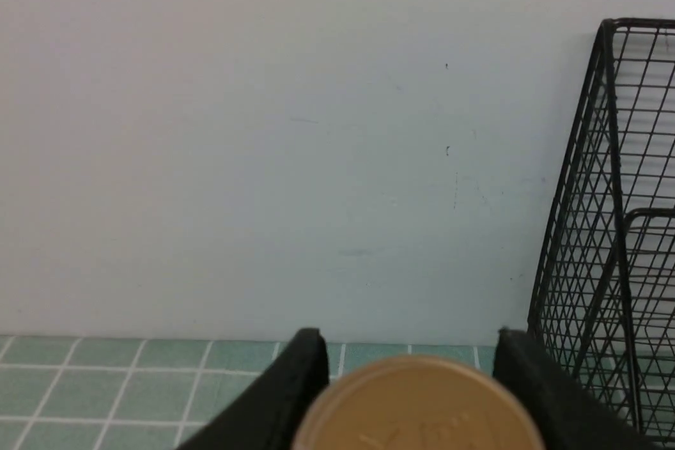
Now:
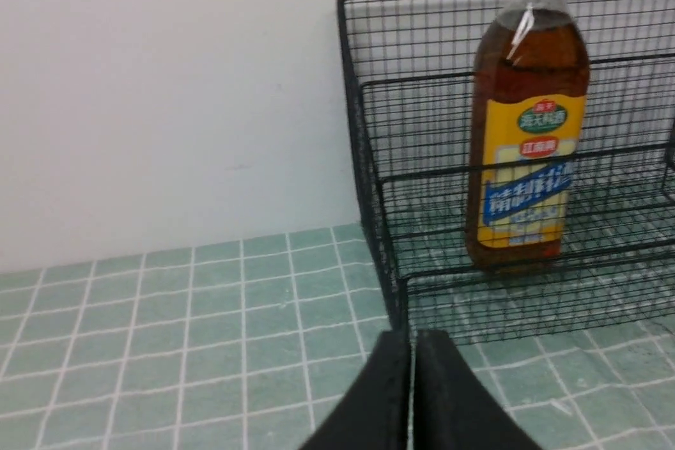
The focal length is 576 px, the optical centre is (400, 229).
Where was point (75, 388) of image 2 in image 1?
out of view
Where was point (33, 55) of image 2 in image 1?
[59, 71]
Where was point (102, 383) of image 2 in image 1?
out of view
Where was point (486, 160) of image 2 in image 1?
out of view
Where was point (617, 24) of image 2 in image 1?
out of view
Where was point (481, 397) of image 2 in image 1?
on the gripper
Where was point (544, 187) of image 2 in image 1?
out of view
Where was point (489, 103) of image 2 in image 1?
out of view
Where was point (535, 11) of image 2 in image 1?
out of view
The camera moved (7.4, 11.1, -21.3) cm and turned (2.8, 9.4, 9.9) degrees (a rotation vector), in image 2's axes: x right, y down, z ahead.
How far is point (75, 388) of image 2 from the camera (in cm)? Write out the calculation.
Match in image 1: out of view, so can't triangulate
Depth ~ 45.0 cm
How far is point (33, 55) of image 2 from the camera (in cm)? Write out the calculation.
Match in image 1: (59, 71)
Lens distortion: small
Corrected for the turn = (59, 71) rotated by (-2.8, -9.4, -9.9) degrees = (-102, 159)
Disparity in x = -102 - 33 = -135 px
Pixels from centre = -102 - 400 = -502 px
Depth = (focal length * move right - pixels from centre * move ahead) / disparity = (576 * 7.4 - (-502) * (-21.3)) / (-135) = (4262.4 - 10692.6) / (-135) = -6430.2 / (-135) = 47.6 cm
